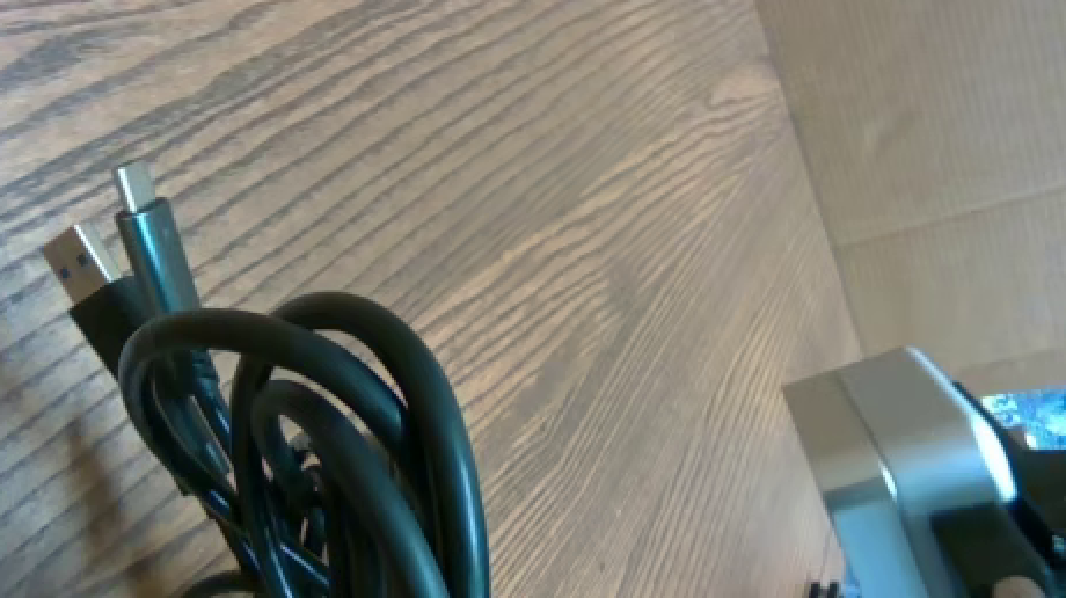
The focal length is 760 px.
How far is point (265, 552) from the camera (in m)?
0.137
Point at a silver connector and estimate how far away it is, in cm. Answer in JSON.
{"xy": [77, 256], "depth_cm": 14.4}
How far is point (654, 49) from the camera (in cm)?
52.1
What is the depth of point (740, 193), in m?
0.612
